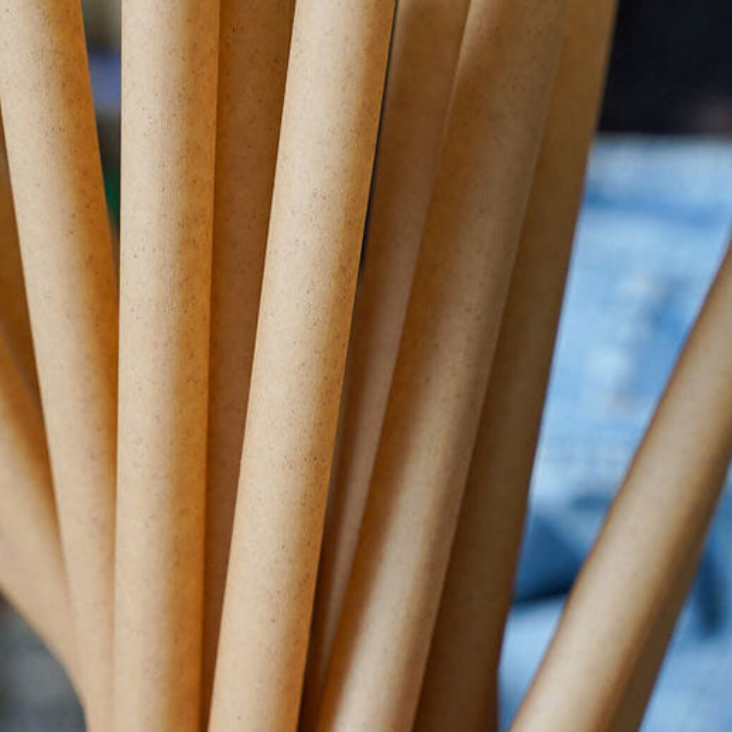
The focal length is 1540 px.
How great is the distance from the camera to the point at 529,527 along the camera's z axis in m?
0.47

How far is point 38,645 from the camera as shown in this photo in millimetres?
1442

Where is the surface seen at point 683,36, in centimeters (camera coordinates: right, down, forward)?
(12, -12, 59)

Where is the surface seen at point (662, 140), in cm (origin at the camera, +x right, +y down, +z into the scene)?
(10, -8, 55)

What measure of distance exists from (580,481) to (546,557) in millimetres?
26

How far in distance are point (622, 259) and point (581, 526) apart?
9 centimetres

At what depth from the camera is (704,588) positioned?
46 cm

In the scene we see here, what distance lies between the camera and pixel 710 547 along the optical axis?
1.49 feet

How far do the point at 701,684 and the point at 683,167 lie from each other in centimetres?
16

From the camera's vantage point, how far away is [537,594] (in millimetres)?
474

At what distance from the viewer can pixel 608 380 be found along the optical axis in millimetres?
479

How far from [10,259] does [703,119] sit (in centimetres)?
40

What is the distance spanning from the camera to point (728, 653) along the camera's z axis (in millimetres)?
446

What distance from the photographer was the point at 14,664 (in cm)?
141

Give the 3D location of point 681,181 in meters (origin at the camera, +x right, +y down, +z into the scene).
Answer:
(0.10, -0.06, 0.50)

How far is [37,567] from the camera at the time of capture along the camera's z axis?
200 millimetres

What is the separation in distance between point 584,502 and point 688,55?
0.20 m
